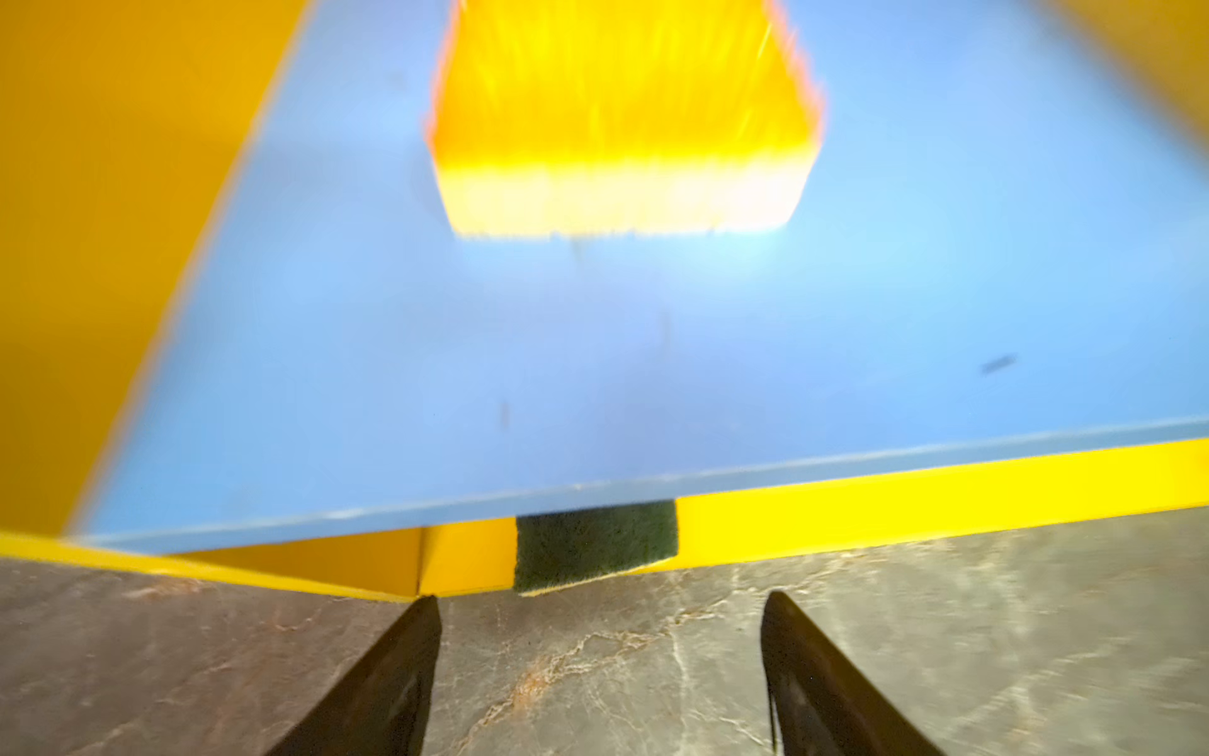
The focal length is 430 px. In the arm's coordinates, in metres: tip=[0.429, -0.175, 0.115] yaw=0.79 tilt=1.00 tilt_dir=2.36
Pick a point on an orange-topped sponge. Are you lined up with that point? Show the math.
Orange-topped sponge: pixel (623, 116)
Spot straight below the gripper: (598, 634)
Error right in the picture ≈ 0.006 m
Error up in the picture ≈ 0.072 m
Picture right, in the arm's axes = (cos(yaw), sin(yaw)) = (cos(0.79), sin(0.79)) = (0.704, 0.710)
Picture up, in the arm's axes = (-sin(yaw), cos(yaw)) = (-0.710, 0.704)
Move = error right × picture right + error up × picture up = 0.006 × (0.704, 0.710) + 0.072 × (-0.710, 0.704) = (-0.047, 0.055) m
Goal = tip + move = (0.429, -0.175) + (-0.047, 0.055) = (0.382, -0.120) m
Length of the move = √((-0.047)² + 0.055²) = 0.072 m
Lined up (within 0.02 m)? 0.072 ≥ 0.02, so no
